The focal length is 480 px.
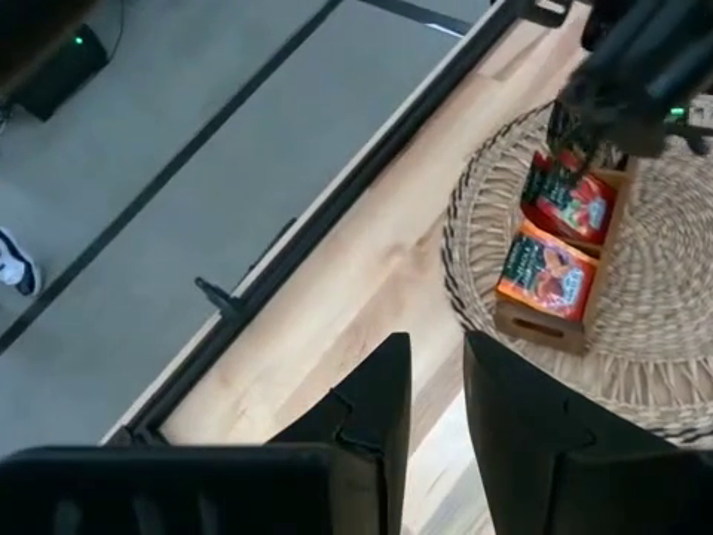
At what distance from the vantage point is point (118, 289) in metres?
1.750

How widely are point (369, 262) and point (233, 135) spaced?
5.043 feet

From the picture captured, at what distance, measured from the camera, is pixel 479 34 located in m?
0.589

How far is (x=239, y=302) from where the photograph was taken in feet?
1.702

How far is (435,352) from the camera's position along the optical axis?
1.475 ft

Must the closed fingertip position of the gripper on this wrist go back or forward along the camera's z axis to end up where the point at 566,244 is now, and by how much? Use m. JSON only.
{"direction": "forward", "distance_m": 0.283}

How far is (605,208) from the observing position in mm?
413

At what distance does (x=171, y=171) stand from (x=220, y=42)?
68.3 centimetres

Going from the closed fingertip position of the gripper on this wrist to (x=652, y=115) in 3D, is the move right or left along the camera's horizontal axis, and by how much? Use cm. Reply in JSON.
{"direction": "right", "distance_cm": 12.3}

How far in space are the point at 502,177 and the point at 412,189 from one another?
0.328ft

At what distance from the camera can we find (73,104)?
2.307 metres

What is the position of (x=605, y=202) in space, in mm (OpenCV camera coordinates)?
(224, -58, 415)

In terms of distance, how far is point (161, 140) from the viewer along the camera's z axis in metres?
2.014

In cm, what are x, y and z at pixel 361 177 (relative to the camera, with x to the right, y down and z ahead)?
(0.7, -10.3, 55.3)

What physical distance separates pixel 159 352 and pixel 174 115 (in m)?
1.028

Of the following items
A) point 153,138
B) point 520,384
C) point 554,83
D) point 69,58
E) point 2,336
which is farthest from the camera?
point 69,58

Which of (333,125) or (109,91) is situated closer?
(333,125)

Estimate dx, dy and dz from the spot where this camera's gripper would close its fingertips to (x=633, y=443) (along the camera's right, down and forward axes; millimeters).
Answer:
(15, 2, -52)

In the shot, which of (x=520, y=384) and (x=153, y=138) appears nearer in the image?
(x=520, y=384)

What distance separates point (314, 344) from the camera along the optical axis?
49.4 centimetres

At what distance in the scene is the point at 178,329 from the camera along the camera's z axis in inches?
62.92

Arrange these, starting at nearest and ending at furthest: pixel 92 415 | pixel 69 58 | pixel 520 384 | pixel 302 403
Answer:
1. pixel 520 384
2. pixel 302 403
3. pixel 92 415
4. pixel 69 58

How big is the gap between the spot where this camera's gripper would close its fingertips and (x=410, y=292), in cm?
37.8

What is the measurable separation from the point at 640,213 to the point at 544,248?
134mm

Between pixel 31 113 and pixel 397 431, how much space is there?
2755mm

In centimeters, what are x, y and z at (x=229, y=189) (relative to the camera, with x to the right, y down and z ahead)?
(-45.4, -28.1, 178.1)
